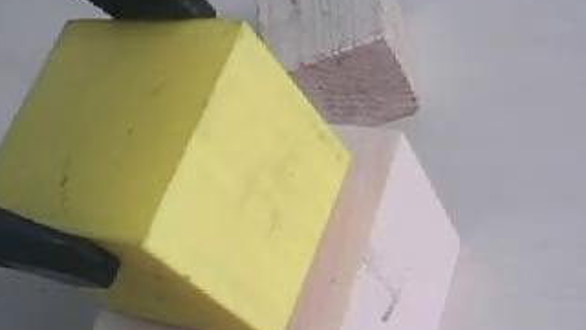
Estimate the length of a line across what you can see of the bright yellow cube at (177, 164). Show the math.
True size ~ 8.5 cm
Edge pixels: (24, 103), (327, 224)
Size in the image = sqrt((327 - 24)**2 + (224 - 103)**2) = 326 px
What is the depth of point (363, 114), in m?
0.363
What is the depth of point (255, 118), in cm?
21.9
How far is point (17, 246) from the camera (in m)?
0.189
